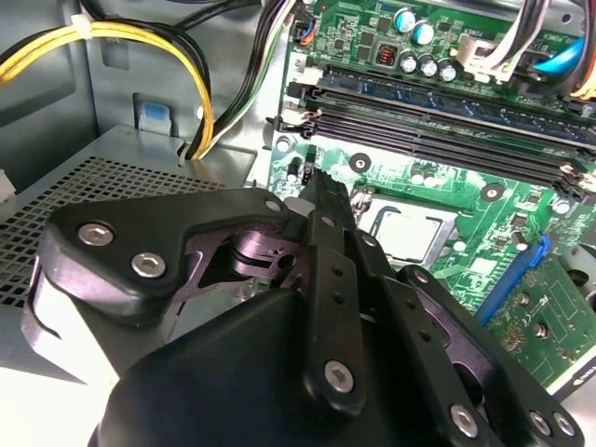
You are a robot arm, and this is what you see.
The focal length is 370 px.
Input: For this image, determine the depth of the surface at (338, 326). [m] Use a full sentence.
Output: The distance from the camera to the surface at (338, 326) is 0.076 metres.
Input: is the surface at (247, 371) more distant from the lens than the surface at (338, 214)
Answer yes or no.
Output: No
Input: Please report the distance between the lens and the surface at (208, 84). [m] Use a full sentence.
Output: The camera sees the surface at (208, 84) at a depth of 0.157 metres.
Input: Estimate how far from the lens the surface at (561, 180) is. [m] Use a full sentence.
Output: Measured from the camera, the surface at (561, 180) is 0.186 metres away.
